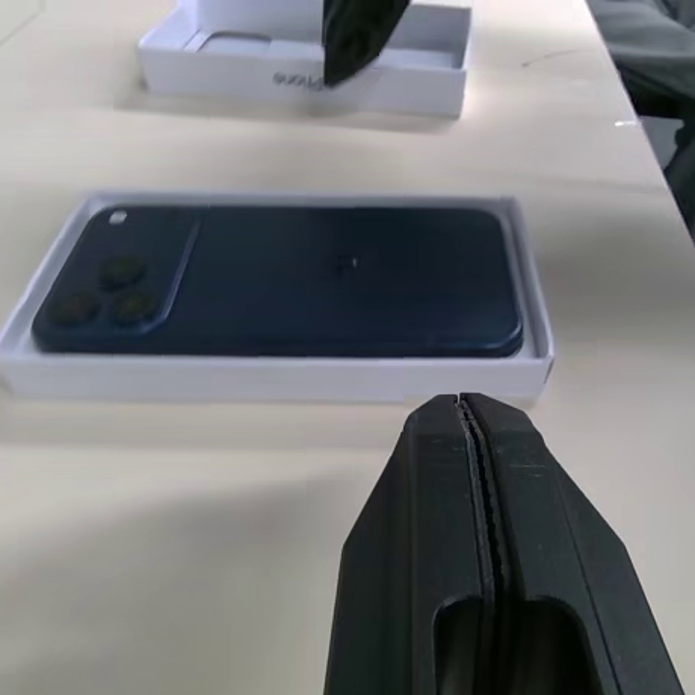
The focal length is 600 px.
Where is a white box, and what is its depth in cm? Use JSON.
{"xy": [275, 369], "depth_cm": 17.5}
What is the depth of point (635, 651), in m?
0.056
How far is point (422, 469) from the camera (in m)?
0.072
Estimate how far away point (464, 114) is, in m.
0.321
